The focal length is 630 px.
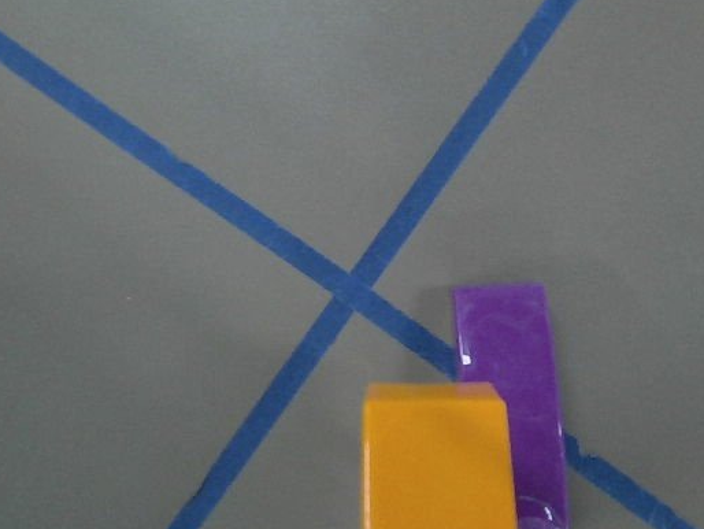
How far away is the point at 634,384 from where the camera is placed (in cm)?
22.4

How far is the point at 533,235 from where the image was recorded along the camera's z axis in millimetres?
228

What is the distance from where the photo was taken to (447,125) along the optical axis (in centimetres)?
23.3

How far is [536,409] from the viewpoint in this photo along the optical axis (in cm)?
19.8

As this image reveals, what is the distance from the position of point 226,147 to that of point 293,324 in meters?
0.071

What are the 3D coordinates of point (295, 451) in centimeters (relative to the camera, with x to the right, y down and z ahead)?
(-2.1, 7.0, 23.7)

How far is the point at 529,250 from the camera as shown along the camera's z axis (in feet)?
0.750

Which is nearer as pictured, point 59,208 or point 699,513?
point 699,513

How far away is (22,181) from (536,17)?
20.3 centimetres

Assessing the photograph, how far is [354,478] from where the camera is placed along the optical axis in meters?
0.234

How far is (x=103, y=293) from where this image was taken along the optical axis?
0.806 feet

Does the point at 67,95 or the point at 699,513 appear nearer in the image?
the point at 699,513

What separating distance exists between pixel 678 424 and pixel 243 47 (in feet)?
0.694

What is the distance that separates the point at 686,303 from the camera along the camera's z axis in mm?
222

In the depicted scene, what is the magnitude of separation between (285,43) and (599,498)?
203 millimetres

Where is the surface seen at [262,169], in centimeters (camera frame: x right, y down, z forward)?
(-3.3, -3.6, 24.0)

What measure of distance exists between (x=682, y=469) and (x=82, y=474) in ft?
0.733

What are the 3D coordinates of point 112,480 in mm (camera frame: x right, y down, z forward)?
(-91, 82, 245)

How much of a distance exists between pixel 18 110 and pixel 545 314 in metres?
0.211

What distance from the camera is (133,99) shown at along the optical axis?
24.5 centimetres
